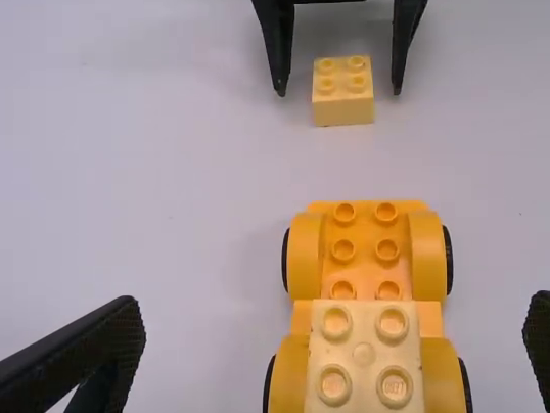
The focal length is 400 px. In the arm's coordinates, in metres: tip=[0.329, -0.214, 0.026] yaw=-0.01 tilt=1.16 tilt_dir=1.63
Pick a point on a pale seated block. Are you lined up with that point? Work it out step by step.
Pale seated block: at (364, 381)
Going straight down, the gripper lands at: (347, 344)
Gap right in the image ≈ 0.004 m
Gap up in the image ≈ -0.010 m
Image right, in the arm's axes = (cos(yaw), sin(yaw)) = (cos(-0.01), sin(-0.01)) = (1.000, -0.010)
Image up, in the arm's axes = (-sin(yaw), cos(yaw)) = (0.010, 1.000)
Move = gap right × image right + gap up × image up = 0.004 × (1.000, -0.010) + (-0.010) × (0.010, 1.000) = (0.004, -0.010) m
Goal = tip + move = (0.329, -0.214) + (0.004, -0.010) = (0.333, -0.224) m
Distance to move = √(0.004² + (-0.010)²) = 0.011 m
Lined up (within 0.02 m)? 0.011 < 0.02, so yes
